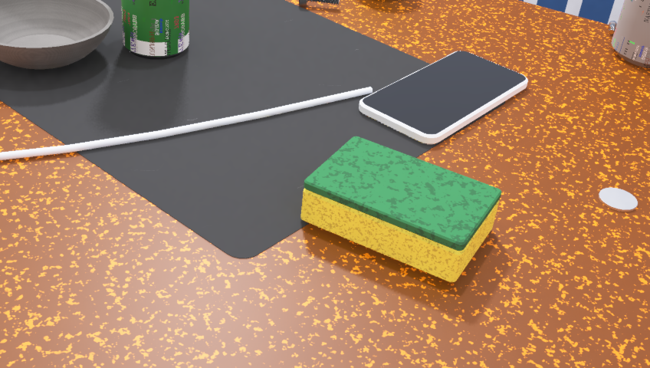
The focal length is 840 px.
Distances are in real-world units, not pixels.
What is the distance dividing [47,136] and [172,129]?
0.084m

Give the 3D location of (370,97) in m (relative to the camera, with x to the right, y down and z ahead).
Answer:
(0.035, -0.065, 0.639)

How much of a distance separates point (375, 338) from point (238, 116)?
227 mm

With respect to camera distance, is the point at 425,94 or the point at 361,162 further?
the point at 425,94

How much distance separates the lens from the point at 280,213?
52.0cm

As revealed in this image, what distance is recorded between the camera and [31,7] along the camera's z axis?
685mm

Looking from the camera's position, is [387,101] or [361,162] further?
[387,101]

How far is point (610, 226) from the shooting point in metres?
0.544

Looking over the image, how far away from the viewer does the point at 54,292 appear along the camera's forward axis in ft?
1.456

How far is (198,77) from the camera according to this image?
2.155 ft

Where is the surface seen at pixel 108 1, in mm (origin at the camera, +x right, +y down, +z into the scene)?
(-196, -165, 760)

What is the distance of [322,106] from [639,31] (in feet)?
0.999

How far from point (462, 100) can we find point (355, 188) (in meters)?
0.189

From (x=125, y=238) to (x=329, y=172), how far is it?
0.414 feet

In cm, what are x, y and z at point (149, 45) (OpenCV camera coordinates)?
(-13.8, -10.9, 66.2)

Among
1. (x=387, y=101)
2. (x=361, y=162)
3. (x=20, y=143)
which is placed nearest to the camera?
(x=361, y=162)

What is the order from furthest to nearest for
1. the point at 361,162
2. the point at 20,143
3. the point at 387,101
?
the point at 387,101, the point at 20,143, the point at 361,162

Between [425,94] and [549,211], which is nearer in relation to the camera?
[549,211]

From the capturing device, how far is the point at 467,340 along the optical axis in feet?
1.458

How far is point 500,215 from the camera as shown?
0.542 meters

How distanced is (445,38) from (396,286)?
1.159ft

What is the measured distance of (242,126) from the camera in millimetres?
602

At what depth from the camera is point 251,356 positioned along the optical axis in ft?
1.378
